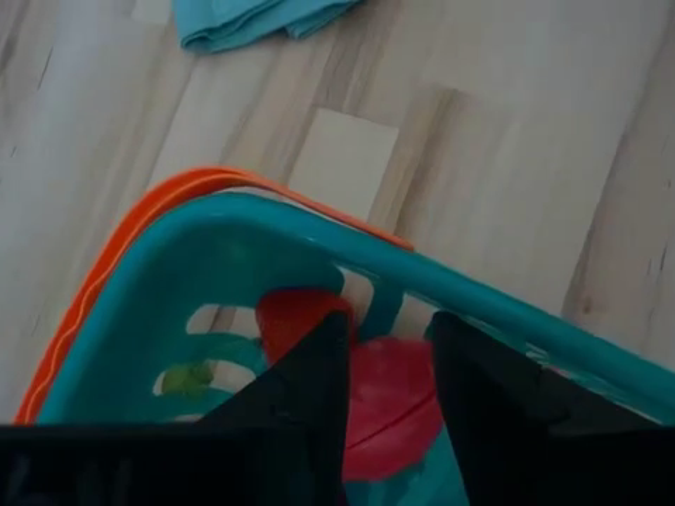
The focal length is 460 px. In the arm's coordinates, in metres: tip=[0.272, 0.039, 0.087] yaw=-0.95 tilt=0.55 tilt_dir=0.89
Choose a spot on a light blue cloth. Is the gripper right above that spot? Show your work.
Light blue cloth: pixel (222, 26)
Where the gripper would land: (406, 337)
Gap right in the image ≈ -0.086 m
Gap up in the image ≈ 0.151 m
Image right, in the arm's axes = (cos(yaw), sin(yaw)) = (cos(-0.95), sin(-0.95)) = (0.582, -0.813)
Image up, in the arm's axes = (-sin(yaw), cos(yaw)) = (0.813, 0.582)
Move = gap right · image right + gap up · image up = -0.086 · (0.582, -0.813) + 0.151 · (0.813, 0.582) = (0.073, 0.158) m
Target = tip + move = (0.272, 0.039) + (0.073, 0.158) = (0.345, 0.197) m
Distance to move = √(0.073² + 0.158²) = 0.174 m
Lined up (within 0.02 m)? 0.174 ≥ 0.02, so no
